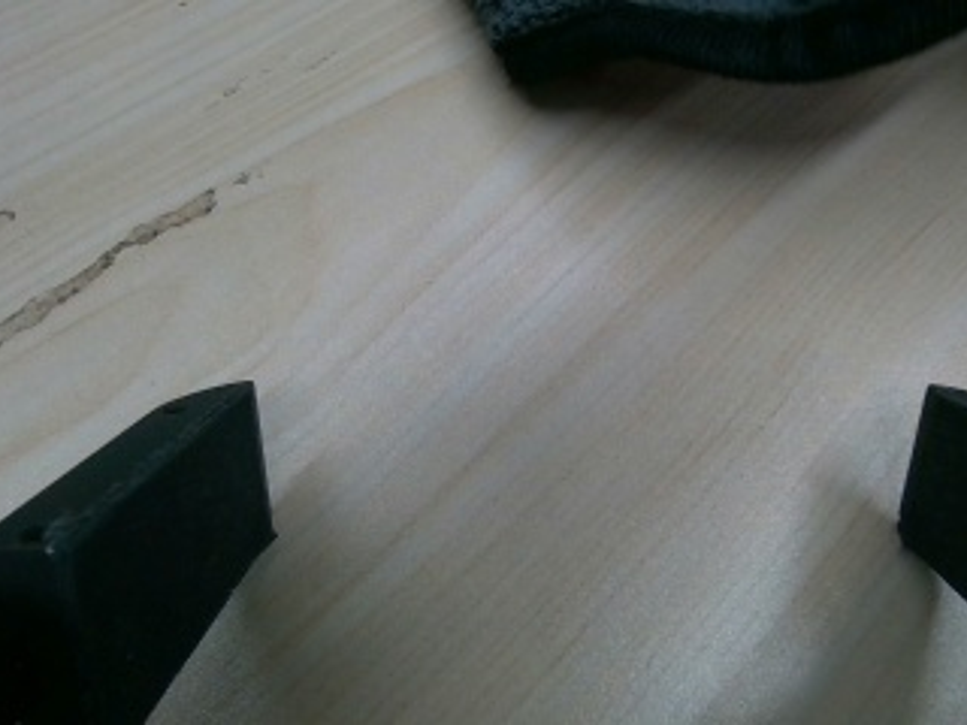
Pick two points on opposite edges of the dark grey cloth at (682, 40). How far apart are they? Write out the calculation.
Physical size: about 8.3 cm
Endpoints: (491, 40), (938, 40)
Size in the image = 938 - 491 = 447 px
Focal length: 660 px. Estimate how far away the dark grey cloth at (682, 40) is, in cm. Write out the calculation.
Depth = focal length * physical size / size in the image = 660 * 8.3 / 447 = 12.3 cm
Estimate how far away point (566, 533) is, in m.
0.096
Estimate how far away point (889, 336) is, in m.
0.111
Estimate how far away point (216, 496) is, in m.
0.074
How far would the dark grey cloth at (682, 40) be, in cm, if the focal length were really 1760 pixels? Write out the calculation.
Depth = focal length * physical size / size in the image = 1760 * 8.3 / 447 = 32.7 cm
